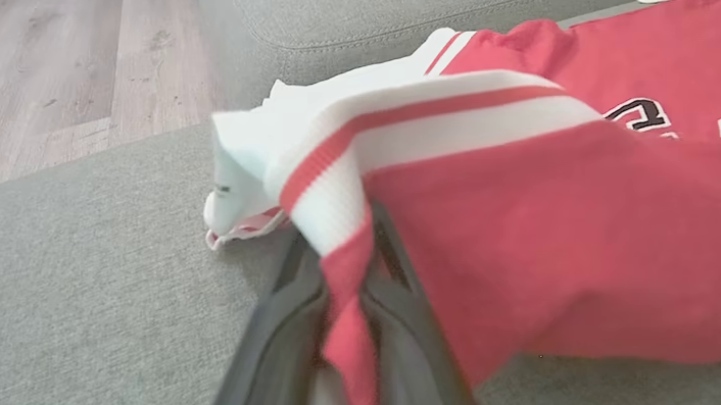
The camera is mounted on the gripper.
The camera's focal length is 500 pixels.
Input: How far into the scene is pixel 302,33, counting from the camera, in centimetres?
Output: roughly 46cm
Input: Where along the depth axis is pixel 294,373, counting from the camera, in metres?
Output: roughly 0.07m
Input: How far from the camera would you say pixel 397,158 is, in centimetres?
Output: roughly 11cm
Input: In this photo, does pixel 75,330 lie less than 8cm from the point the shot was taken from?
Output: no
